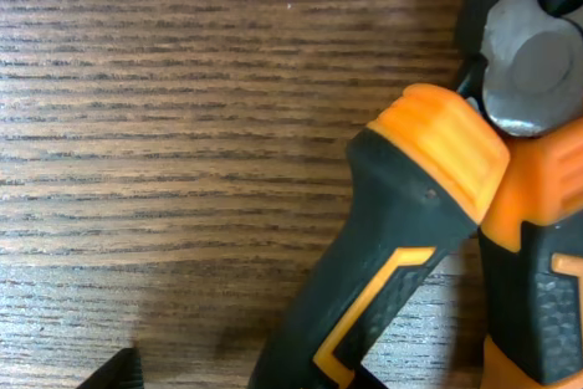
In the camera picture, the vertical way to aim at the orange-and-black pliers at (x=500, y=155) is up.
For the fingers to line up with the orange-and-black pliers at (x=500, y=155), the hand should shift 39 mm right.
